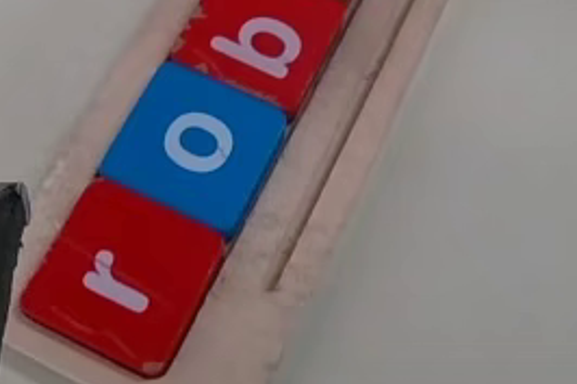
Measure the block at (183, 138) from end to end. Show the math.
Real size ~ 3.1 cm
Edge pixels: (131, 112), (264, 178)
Apparent size = sqrt((264 - 131)**2 + (178 - 112)**2) = 148 px
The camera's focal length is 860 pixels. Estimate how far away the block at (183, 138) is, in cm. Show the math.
Depth = focal length * real size / apparent size = 860 * 3.1 / 148 = 18.0 cm
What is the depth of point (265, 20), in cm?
19.1
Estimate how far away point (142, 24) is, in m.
0.201
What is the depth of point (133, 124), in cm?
18.0
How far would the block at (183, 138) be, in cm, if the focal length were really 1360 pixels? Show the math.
Depth = focal length * real size / apparent size = 1360 * 3.1 / 148 = 28.5 cm
